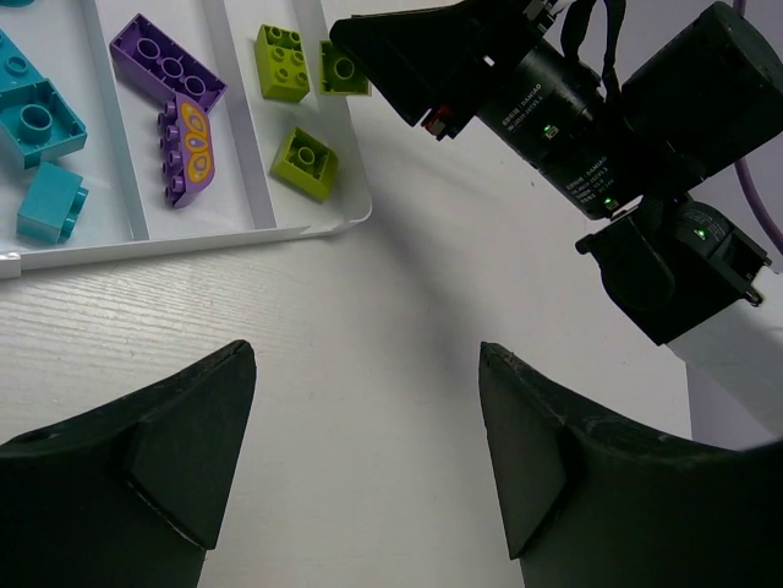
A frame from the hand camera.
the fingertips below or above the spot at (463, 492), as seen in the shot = Above
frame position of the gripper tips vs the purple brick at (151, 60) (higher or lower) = Lower
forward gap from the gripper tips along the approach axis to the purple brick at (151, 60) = 215 mm
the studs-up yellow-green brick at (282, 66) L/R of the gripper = Left
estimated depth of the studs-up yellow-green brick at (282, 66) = 355 mm
